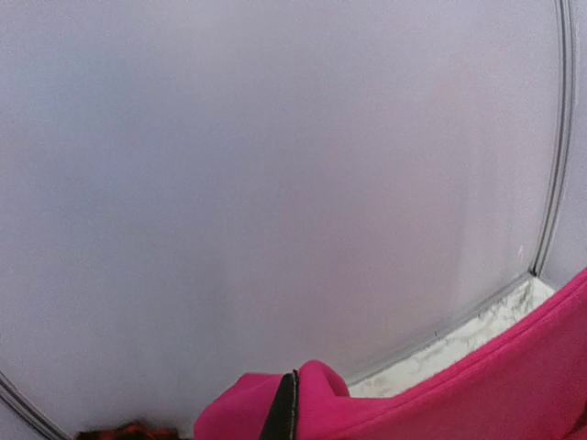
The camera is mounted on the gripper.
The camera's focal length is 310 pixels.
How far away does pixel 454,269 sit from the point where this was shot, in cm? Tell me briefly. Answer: Pixel 454,269 appears at a camera distance of 53.0 cm.
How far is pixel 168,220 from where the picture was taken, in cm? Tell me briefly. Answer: Measured from the camera, pixel 168,220 is 32.0 cm away.
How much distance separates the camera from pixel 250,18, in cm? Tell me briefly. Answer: The camera sees pixel 250,18 at a depth of 26.4 cm.
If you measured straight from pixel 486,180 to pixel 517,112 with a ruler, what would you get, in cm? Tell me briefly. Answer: Pixel 486,180 and pixel 517,112 are 14.8 cm apart.
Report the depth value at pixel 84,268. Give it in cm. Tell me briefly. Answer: From the viewpoint of this photo, pixel 84,268 is 30.3 cm away.
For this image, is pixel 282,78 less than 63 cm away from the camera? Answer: Yes
